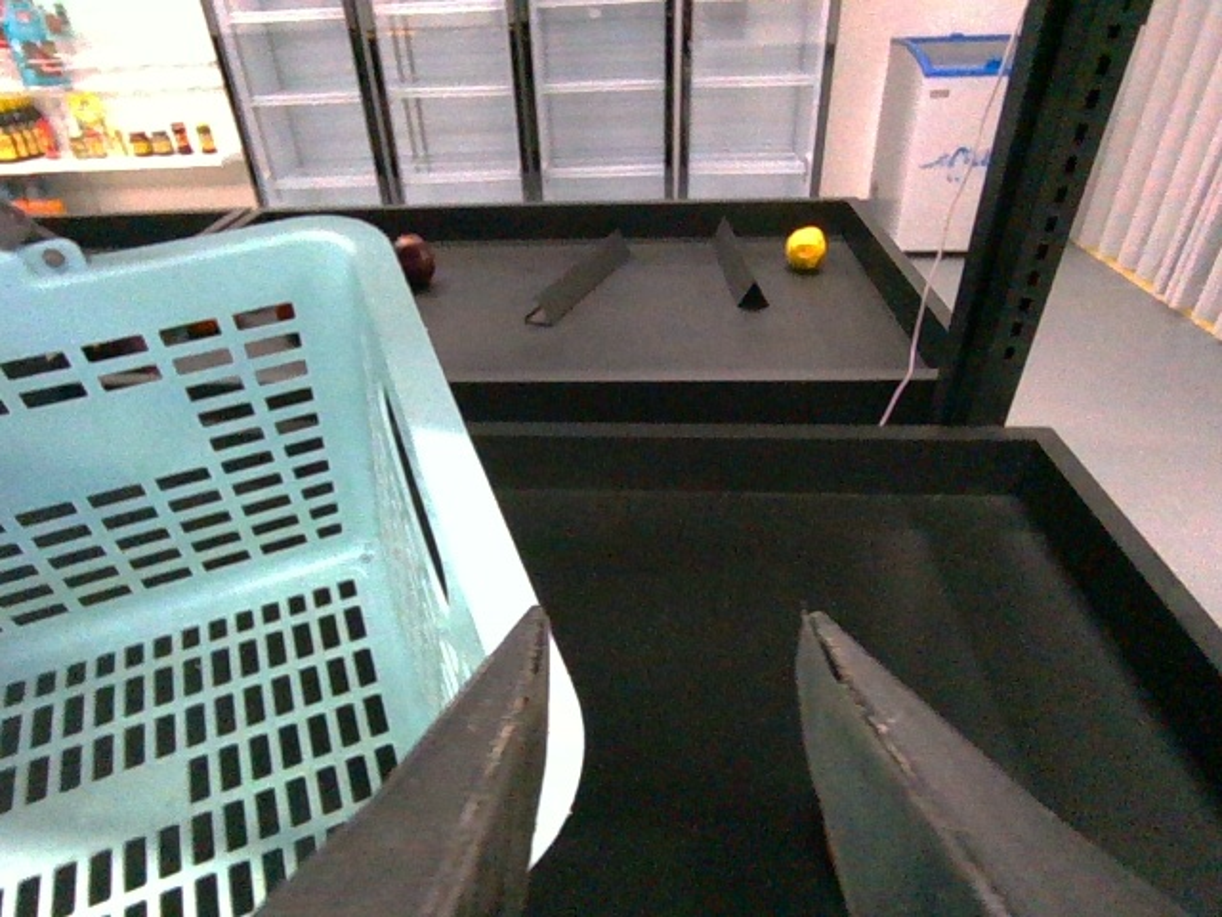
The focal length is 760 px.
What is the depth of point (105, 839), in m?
0.33
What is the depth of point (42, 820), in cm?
33.4
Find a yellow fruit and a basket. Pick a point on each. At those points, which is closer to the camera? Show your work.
Yellow fruit: at (806, 247), depth ≈ 129.3 cm
Basket: at (193, 480), depth ≈ 36.3 cm
Depths: 36.3 < 129.3
Closer: basket
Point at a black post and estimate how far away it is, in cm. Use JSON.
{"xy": [1041, 213], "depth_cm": 66.2}
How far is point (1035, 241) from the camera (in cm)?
67.6
